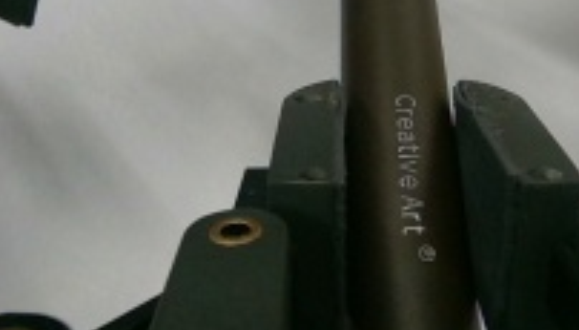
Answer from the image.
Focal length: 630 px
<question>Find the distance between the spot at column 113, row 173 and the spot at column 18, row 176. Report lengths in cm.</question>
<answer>4.2</answer>
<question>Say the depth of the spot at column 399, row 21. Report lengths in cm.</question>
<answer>9.8</answer>
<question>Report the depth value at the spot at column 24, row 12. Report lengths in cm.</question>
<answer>18.4</answer>
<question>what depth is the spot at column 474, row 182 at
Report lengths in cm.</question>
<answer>8.0</answer>
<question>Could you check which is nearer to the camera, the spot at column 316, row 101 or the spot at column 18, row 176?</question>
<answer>spot at column 316, row 101</answer>
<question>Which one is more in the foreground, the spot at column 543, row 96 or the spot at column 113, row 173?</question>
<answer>spot at column 543, row 96</answer>
